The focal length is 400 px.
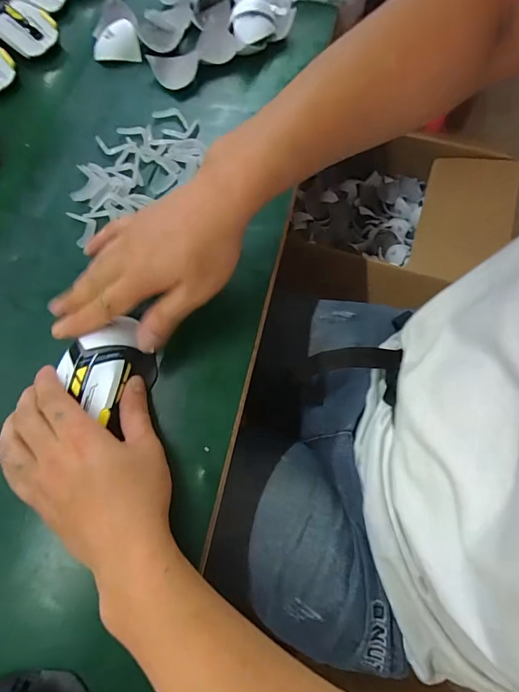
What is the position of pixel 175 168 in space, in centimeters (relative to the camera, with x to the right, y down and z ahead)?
(-9.5, -19.8, 44.8)

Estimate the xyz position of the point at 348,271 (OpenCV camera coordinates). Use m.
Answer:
(0.165, -0.136, 0.746)

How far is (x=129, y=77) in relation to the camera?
1.625ft

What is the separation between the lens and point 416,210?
0.950 m

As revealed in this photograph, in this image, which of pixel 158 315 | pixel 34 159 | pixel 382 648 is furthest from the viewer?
pixel 34 159

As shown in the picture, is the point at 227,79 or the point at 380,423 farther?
the point at 227,79

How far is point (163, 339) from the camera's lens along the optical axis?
331mm

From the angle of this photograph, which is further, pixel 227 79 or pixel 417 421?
pixel 227 79

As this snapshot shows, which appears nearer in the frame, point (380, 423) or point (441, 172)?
point (380, 423)

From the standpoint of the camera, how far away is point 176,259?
0.307 metres

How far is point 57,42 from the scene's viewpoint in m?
0.510

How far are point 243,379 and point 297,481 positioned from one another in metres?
0.128

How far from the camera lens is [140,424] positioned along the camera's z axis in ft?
1.036

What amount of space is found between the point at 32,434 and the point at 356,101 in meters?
0.354

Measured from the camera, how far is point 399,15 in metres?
0.289

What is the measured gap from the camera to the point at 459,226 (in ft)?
3.436

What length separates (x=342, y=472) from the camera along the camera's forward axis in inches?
15.55

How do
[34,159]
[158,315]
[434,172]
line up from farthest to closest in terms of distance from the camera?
1. [434,172]
2. [34,159]
3. [158,315]

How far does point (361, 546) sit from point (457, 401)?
171 mm

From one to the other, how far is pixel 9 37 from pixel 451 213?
952mm

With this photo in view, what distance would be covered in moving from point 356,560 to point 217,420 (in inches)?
7.39

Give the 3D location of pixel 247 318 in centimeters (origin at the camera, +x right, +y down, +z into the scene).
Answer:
(-1.3, -2.7, 39.9)

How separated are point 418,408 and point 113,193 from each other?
370mm
